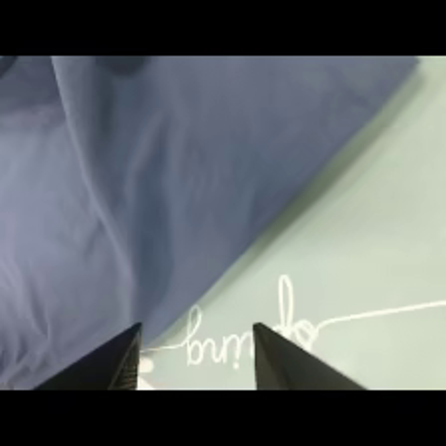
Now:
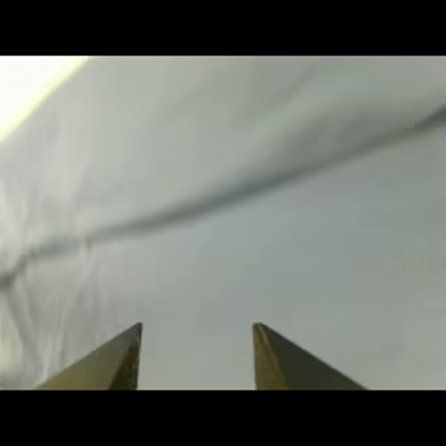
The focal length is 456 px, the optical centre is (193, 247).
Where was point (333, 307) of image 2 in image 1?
[218, 277]
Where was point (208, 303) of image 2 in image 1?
[111, 301]
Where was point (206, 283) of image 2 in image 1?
[104, 281]
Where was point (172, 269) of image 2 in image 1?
[72, 274]
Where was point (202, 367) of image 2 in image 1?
hidden
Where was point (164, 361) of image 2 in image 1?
hidden
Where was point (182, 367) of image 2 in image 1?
hidden
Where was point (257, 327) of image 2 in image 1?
on the gripper
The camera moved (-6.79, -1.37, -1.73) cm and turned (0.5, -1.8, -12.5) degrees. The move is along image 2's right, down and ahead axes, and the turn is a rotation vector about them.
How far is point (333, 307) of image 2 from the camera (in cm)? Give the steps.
In image 1: (218, 277)
Lens distortion: small
Corrected for the turn = (218, 277) rotated by (-0.5, 1.8, 12.5) degrees = (225, 287)
Disparity in x = 225 - 333 = -108 px
Pixels from centre = 225 - 193 = 32 px
Depth = (focal length · move right - pixels from centre · move ahead) / disparity = (456 · (-6.79) - 32 · (-1.73)) / (-108) = (-3096.24 - (-55.36)) / (-108) = -3040.88 / (-108) = 28.2 cm
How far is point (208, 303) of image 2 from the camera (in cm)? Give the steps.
In image 1: (111, 301)
Lens distortion: small
Corrected for the turn = (111, 301) rotated by (-0.5, 1.8, 12.5) degrees = (115, 287)
Disparity in x = 115 - 208 = -93 px
Pixels from centre = 115 - 193 = -78 px
Depth = (focal length · move right - pixels from centre · move ahead) / disparity = (456 · (-6.79) - (-78) · (-1.73)) / (-93) = (-3096.24 - 134.94) / (-93) = -3231.18 / (-93) = 34.7 cm
